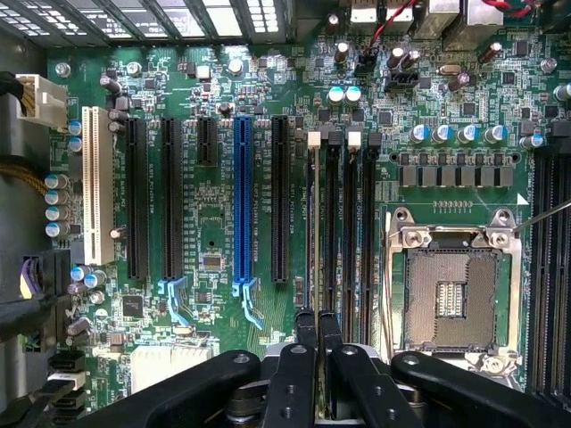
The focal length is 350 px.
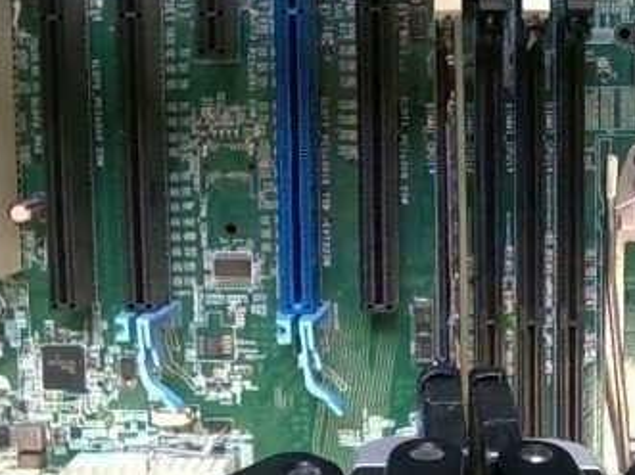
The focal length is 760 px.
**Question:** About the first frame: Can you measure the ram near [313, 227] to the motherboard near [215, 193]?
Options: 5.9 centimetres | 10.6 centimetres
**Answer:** 5.9 centimetres

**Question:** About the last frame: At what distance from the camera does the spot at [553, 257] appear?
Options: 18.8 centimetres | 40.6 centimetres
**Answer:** 18.8 centimetres

